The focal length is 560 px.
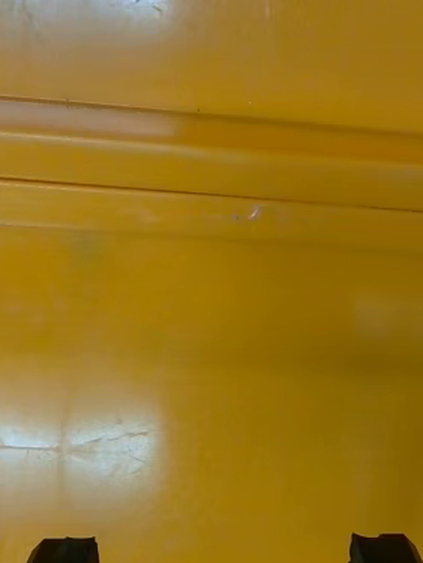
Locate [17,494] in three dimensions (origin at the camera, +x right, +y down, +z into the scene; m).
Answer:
(-0.106, 0.116, 0.303)

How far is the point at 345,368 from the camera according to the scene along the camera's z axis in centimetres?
27.7

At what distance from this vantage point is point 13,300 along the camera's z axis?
26.3 cm

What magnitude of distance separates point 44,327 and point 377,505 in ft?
0.68

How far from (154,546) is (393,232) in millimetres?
234

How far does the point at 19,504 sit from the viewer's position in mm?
305

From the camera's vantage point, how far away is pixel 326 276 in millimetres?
259

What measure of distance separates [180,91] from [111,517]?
0.749 ft

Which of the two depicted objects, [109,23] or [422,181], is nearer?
[422,181]

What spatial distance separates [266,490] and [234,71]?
0.21 metres

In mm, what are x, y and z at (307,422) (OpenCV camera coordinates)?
(50, 74, 288)

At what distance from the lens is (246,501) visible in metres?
0.31

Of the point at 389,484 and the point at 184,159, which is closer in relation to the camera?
the point at 184,159

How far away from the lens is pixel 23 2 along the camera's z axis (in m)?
0.22

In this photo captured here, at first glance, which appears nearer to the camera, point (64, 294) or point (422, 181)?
point (422, 181)

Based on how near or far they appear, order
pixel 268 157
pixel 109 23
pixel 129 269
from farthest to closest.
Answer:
pixel 129 269
pixel 109 23
pixel 268 157

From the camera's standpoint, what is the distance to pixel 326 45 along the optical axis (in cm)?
22.5

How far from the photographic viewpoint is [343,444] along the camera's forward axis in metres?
0.29

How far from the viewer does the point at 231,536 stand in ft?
1.03

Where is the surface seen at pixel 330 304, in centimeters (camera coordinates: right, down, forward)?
(5.7, 1.1, 26.4)

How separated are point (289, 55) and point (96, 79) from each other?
0.259 ft

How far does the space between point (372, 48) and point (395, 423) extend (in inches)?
7.25

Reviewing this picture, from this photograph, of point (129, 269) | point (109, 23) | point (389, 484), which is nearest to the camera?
point (109, 23)
